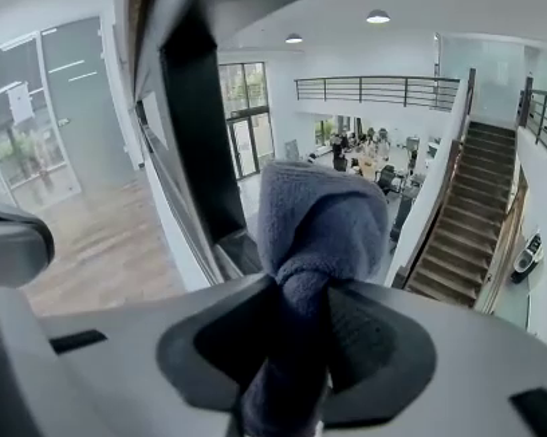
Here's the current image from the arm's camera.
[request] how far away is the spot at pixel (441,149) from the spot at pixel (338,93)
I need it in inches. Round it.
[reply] 212 in.
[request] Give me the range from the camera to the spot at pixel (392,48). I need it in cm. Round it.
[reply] 417 cm.
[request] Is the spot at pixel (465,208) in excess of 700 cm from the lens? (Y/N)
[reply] N.
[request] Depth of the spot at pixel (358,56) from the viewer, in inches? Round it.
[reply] 201 in.
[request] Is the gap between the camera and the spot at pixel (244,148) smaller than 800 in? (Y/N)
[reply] Y.
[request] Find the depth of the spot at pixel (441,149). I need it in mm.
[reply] 2390 mm.
